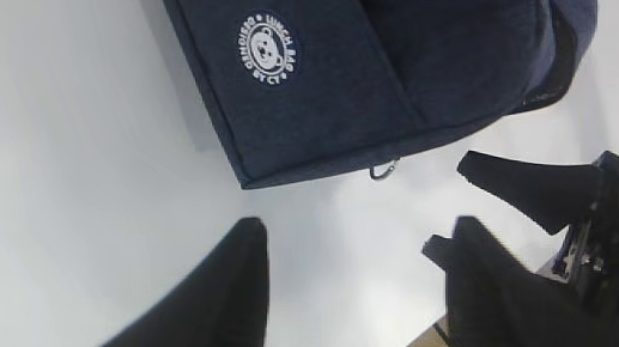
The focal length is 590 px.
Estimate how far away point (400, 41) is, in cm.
23.6
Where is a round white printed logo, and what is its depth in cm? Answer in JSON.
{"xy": [267, 50], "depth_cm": 26.9}
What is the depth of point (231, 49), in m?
0.28
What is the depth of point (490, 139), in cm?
53.6
